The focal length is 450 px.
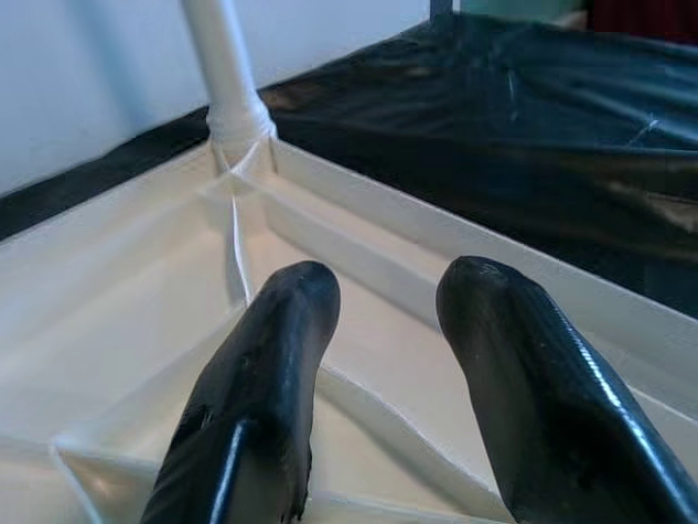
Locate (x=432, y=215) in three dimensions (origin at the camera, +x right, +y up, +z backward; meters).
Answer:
(0.040, 0.022, -0.215)

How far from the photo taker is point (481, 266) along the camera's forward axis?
8.7cm

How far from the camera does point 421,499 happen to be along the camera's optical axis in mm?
138

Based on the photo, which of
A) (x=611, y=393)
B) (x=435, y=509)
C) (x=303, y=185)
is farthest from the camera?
(x=303, y=185)

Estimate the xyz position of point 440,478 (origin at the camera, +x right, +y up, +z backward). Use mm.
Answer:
(28, -67, -139)

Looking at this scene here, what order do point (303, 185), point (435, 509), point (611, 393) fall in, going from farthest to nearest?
point (303, 185)
point (435, 509)
point (611, 393)

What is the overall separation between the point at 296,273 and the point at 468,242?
13.6 centimetres

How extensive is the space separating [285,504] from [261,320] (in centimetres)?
2.7

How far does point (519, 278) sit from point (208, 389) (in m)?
0.054

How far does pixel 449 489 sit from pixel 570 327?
9.2cm

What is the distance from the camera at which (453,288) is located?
9.2cm

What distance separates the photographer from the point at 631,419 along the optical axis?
0.057 m

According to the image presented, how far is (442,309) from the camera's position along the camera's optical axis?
3.85 inches

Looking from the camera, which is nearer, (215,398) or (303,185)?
(215,398)

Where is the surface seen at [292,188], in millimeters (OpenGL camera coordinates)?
(-36, 47, -286)

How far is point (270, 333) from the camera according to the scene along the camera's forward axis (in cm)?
6.9

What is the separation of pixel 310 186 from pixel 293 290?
0.204m

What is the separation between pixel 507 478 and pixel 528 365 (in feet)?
0.067

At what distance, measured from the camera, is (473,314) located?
0.083m

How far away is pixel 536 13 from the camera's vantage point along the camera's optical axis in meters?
0.841

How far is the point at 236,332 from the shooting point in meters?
0.072

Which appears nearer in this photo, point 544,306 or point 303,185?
point 544,306
